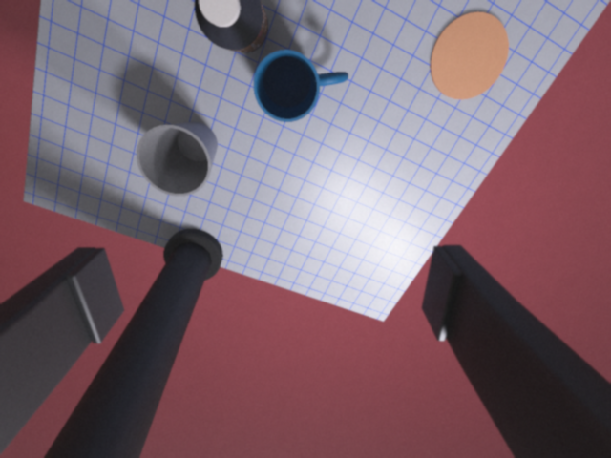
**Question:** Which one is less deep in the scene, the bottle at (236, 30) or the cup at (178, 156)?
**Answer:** bottle

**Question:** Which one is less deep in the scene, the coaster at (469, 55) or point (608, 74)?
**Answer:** coaster at (469, 55)

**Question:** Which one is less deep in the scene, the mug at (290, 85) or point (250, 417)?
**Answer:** mug at (290, 85)

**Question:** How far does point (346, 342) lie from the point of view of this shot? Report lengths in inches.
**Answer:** 68

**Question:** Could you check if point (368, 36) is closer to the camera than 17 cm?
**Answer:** No

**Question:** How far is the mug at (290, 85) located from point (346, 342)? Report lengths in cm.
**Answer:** 153

